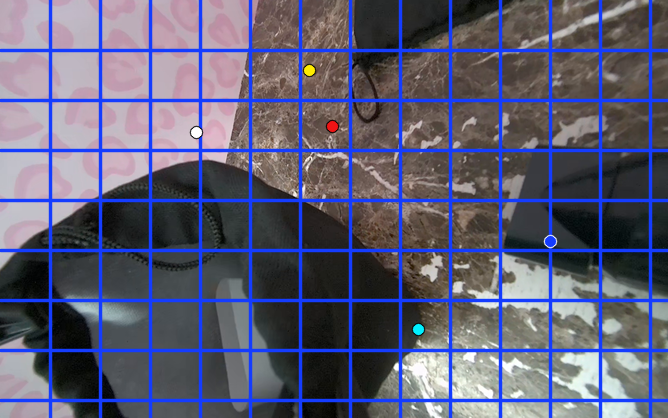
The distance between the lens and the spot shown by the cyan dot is 24 cm.
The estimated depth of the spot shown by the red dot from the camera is 34 cm.
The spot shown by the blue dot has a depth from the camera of 16 cm.
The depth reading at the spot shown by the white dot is 54 cm.
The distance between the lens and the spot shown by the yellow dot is 38 cm.
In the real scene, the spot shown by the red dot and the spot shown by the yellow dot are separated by 10 cm, point to point.
